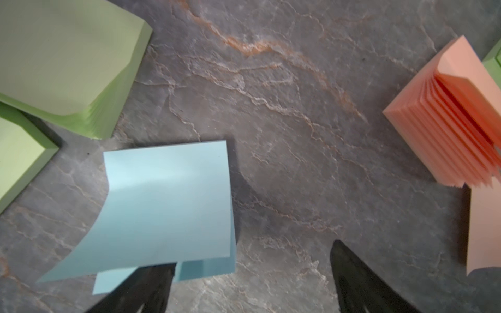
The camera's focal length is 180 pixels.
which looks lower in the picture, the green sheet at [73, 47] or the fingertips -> The fingertips
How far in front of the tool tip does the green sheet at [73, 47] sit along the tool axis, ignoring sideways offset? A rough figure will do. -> ~5 cm
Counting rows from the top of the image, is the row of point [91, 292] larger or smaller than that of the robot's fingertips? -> Larger
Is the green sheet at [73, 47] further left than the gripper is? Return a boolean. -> True
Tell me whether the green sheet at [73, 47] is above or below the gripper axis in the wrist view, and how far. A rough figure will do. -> 9 cm up
